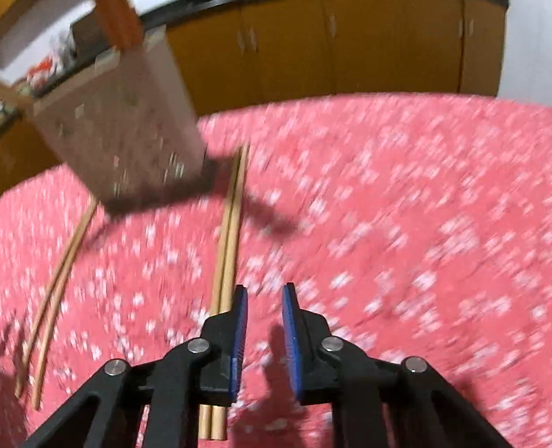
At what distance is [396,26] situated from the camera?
97.5 centimetres

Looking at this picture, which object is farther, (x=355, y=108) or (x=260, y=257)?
(x=355, y=108)

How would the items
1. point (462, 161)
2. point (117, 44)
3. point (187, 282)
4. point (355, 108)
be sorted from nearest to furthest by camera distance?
1. point (117, 44)
2. point (187, 282)
3. point (462, 161)
4. point (355, 108)

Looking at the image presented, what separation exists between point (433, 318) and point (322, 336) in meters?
0.09

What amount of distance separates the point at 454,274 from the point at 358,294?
0.07 m

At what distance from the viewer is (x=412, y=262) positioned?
16.3 cm

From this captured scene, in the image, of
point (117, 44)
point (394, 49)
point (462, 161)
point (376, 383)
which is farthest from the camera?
point (394, 49)

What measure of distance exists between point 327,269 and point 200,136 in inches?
6.38

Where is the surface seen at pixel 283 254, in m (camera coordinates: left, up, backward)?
(-0.005, -0.021, -0.186)

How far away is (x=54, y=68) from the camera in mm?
1250

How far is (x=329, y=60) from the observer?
1.14 m

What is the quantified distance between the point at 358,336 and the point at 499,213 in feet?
0.52

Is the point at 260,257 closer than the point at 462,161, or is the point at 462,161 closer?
the point at 260,257

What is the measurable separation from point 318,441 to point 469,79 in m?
1.81

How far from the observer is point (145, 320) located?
0.554 feet

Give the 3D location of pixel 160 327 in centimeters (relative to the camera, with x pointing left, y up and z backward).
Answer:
(7.8, -7.0, -16.4)

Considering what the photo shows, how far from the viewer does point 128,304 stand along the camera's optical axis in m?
0.18

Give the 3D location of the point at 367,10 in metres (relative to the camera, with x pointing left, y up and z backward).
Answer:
(-0.432, 0.979, -0.927)

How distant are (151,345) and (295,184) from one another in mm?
168

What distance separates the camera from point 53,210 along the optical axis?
0.955ft

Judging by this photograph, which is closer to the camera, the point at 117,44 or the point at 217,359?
the point at 217,359

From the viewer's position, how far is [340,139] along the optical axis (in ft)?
0.85

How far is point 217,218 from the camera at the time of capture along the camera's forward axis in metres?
0.22
